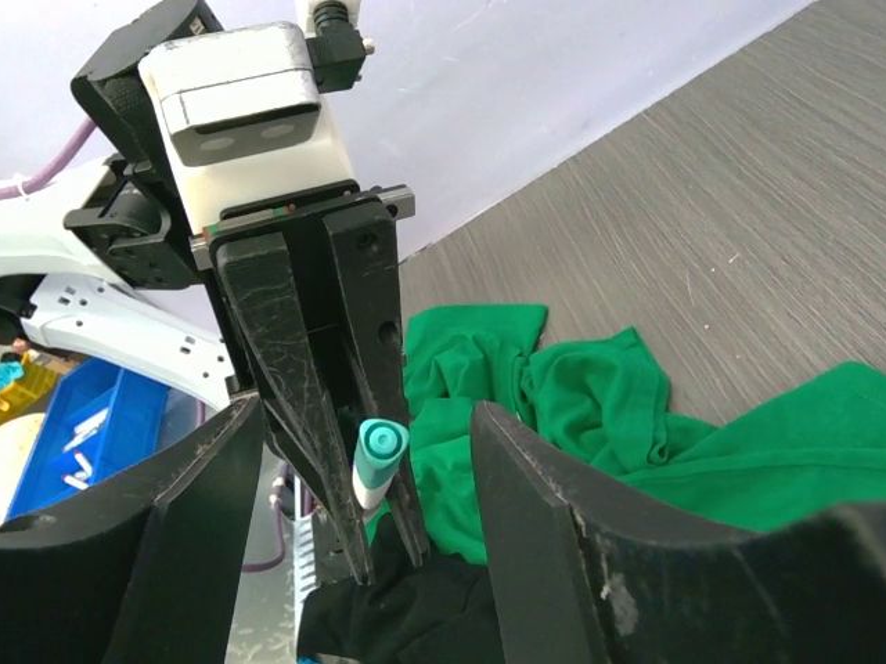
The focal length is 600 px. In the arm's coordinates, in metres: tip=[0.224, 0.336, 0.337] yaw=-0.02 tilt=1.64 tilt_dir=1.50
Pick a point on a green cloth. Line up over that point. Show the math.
Green cloth: pixel (853, 439)
Going straight down, the gripper lands: below the image
Offset right in the image ≈ 0.145 m
Offset up in the image ≈ 0.112 m
Image right, in the arm's axes = (cos(yaw), sin(yaw)) = (cos(-0.02), sin(-0.02)) = (1.000, -0.020)
Image up, in the arm's axes = (-sin(yaw), cos(yaw)) = (0.020, 1.000)
Move = offset right · image right + offset up · image up = 0.145 · (1.000, -0.020) + 0.112 · (0.020, 1.000) = (0.147, 0.109) m
New position = tip + move = (0.224, 0.336) + (0.147, 0.109) = (0.371, 0.445) m
Distance to move = √(0.147² + 0.109²) = 0.183 m
Lined up already (within 0.02 m)? 0.183 ≥ 0.02, so no
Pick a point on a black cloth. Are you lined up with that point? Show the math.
Black cloth: pixel (417, 619)
Going straight down, the gripper lands: below the image
Offset right in the image ≈ -0.129 m
Offset up in the image ≈ 0.050 m
Image right, in the arm's axes = (cos(yaw), sin(yaw)) = (cos(-0.02), sin(-0.02)) = (1.000, -0.020)
Image up, in the arm's axes = (-sin(yaw), cos(yaw)) = (0.020, 1.000)
Move = offset right · image right + offset up · image up = -0.129 · (1.000, -0.020) + 0.050 · (0.020, 1.000) = (-0.128, 0.053) m
New position = tip + move = (0.224, 0.336) + (-0.128, 0.053) = (0.096, 0.389) m
Distance to move = √((-0.128)² + 0.053²) = 0.139 m
Lined up (within 0.02 m)? 0.139 ≥ 0.02, so no
